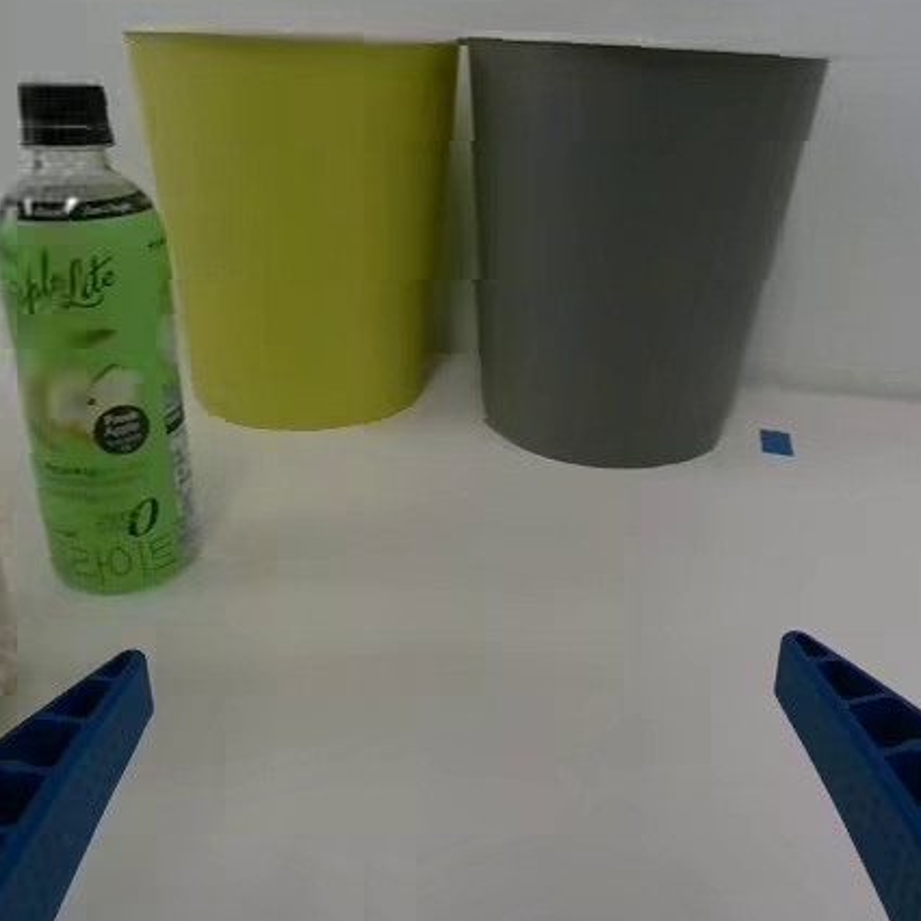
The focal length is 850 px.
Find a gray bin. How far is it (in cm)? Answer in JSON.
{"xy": [629, 241], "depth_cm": 43.8}
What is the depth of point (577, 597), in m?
0.38
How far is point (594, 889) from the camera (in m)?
0.25
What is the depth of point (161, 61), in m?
0.45
